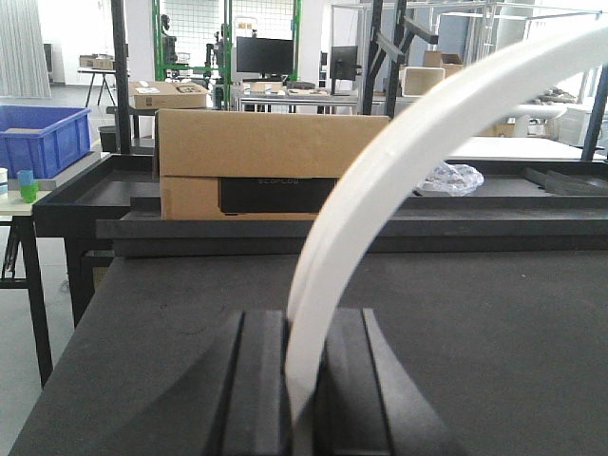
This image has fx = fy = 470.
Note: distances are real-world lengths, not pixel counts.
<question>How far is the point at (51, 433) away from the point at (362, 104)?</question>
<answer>1.59 metres</answer>
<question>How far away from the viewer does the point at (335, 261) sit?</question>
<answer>0.08 metres</answer>
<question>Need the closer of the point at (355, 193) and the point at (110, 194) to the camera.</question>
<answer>the point at (355, 193)</answer>
